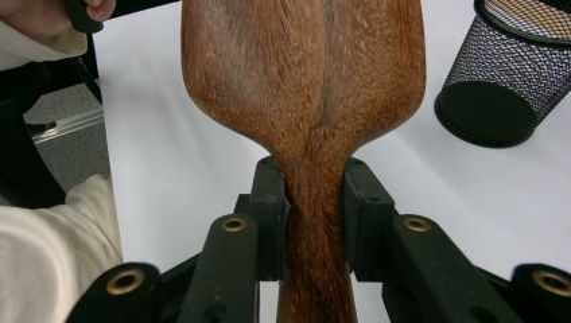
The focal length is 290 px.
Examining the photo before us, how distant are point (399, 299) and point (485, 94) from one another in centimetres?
21.4

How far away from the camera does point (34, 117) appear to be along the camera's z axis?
1.293 metres

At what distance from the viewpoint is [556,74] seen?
0.625ft

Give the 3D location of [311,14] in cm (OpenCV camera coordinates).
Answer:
(0.8, -4.4, 8.6)

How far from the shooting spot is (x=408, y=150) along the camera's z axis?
0.823 feet

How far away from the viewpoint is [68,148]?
1.170 metres

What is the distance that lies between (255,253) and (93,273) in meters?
0.297

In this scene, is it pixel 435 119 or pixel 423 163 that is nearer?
pixel 423 163

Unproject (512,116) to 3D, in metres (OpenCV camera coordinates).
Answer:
(0.176, -0.035, 0.224)

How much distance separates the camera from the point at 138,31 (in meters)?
0.404

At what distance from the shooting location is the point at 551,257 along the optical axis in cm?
19.0

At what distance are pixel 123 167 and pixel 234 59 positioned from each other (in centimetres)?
22.1

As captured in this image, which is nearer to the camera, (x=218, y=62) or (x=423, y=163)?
(x=218, y=62)

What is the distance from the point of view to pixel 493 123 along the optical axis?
0.232m

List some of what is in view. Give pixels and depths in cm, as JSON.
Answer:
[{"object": "cup", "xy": [507, 74], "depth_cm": 19.8}, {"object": "brush", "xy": [303, 74], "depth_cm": 8.6}]

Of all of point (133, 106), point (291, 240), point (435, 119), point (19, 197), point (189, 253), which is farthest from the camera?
point (19, 197)

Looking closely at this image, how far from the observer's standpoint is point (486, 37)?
7.75 inches

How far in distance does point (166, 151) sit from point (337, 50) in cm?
22.4
